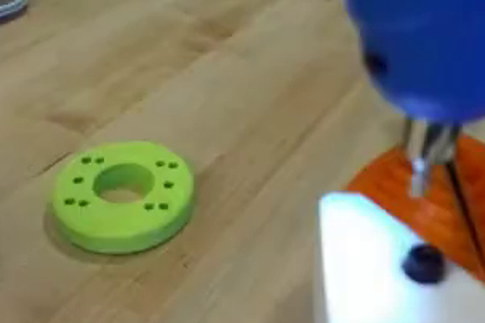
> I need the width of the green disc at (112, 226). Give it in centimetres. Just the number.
8.4
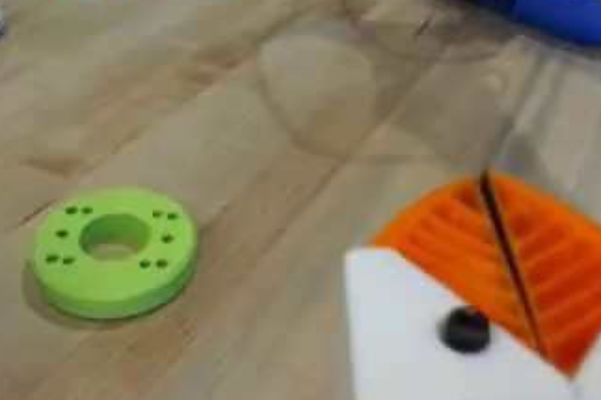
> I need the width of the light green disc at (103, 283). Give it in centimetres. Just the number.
8.4
